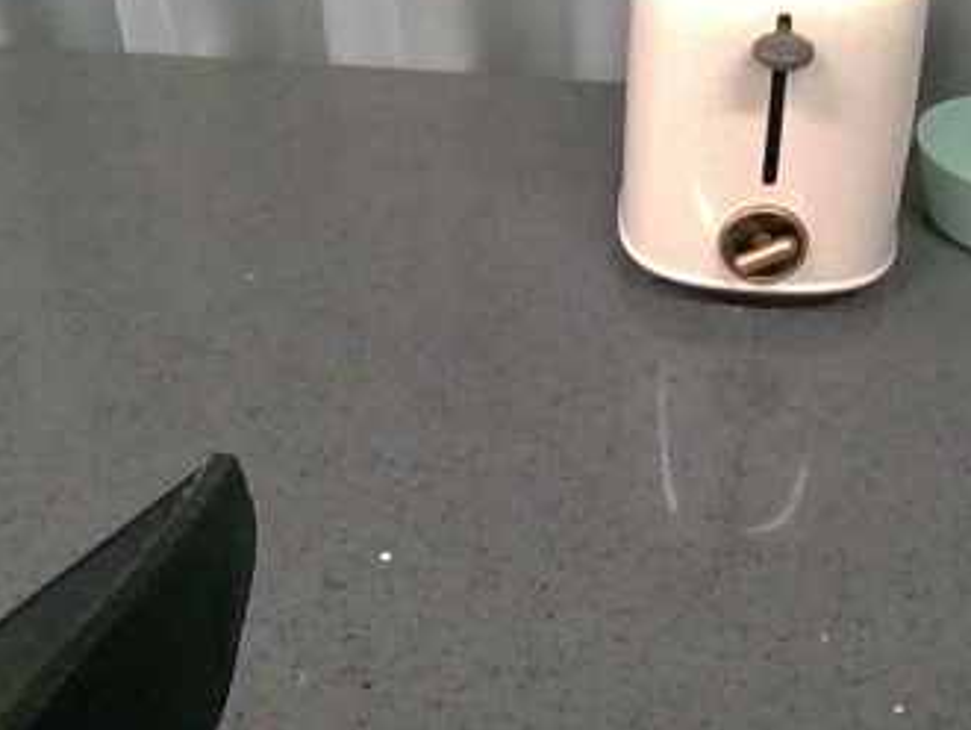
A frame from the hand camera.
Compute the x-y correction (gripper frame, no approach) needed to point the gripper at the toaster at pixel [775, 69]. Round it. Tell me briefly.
It's 6 cm right and 10 cm down.

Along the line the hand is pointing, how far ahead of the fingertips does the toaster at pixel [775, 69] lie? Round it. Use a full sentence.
The forward distance from the fingertips along the approach axis to the toaster at pixel [775, 69] is 37 cm.

